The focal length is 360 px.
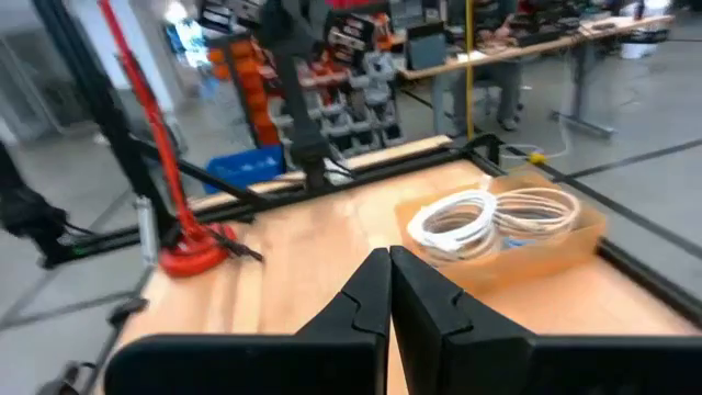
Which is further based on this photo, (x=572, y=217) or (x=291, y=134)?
(x=291, y=134)

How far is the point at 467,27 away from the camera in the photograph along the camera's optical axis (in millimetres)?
2612

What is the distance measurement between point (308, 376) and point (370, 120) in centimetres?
275.0

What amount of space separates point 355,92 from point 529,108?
2130 millimetres

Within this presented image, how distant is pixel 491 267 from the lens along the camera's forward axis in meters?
0.462

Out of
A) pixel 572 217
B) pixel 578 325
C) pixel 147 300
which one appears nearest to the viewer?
pixel 578 325

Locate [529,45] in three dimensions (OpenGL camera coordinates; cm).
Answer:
(131.5, 115.5, -261.9)

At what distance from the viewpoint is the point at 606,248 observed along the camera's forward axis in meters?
0.491

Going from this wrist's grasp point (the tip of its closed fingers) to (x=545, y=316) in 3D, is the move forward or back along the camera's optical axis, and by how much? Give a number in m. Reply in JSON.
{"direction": "forward", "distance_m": 0.327}

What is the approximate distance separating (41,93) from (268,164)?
391.2 cm

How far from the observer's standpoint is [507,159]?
290.2cm

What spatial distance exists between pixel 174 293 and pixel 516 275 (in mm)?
560

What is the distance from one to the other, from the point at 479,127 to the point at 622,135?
1.149 meters

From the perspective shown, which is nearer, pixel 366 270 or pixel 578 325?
pixel 366 270

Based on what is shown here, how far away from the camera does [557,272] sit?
489mm

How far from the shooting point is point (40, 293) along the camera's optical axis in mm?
2339

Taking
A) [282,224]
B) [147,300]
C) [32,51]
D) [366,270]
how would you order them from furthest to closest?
[32,51]
[282,224]
[147,300]
[366,270]

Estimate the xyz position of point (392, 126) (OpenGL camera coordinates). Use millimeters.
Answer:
(312, 579, -2776)

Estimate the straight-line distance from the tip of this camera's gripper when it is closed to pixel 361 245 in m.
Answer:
0.541

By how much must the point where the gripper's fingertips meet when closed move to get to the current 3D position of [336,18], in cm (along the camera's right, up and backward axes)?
(-2.8, 21.6, -27.3)

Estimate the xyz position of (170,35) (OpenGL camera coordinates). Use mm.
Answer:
(-2285, 2080, -4431)

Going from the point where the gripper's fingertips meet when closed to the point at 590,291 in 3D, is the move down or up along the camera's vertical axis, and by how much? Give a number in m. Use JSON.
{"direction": "down", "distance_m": 0.097}

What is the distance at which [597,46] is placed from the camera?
2.706 meters

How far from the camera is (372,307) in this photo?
2.64 inches

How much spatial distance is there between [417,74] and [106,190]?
10.102ft

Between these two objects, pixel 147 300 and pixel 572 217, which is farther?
pixel 147 300

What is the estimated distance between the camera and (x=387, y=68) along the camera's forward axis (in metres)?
2.590
